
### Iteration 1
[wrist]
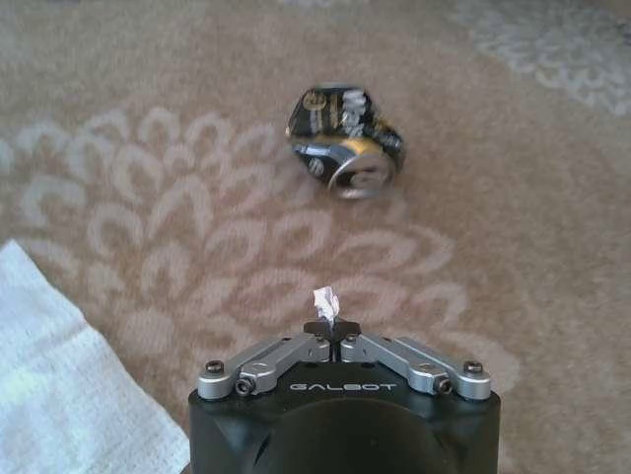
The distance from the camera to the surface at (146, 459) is 7 inches.
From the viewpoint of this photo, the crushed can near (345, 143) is 11 inches away.
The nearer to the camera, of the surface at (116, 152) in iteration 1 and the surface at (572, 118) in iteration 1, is the surface at (116, 152) in iteration 1.
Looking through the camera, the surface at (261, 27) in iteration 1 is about 19 inches away.

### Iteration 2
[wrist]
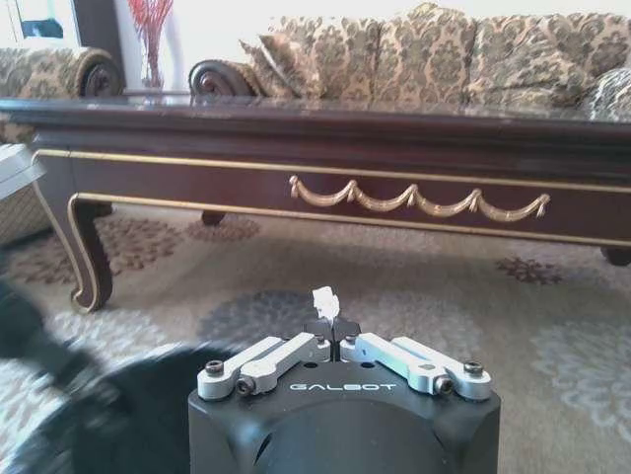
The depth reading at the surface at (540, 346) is 35 inches.
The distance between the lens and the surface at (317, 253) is 54 inches.
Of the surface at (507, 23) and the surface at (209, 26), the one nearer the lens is the surface at (507, 23).
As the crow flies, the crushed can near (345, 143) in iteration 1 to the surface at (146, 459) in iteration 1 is 9 inches.
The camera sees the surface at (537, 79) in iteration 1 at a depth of 20 inches.
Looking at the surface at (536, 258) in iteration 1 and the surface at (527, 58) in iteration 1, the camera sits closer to the surface at (536, 258) in iteration 1.
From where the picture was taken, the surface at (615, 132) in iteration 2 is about 22 inches away.
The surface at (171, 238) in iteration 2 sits 57 inches from the camera.
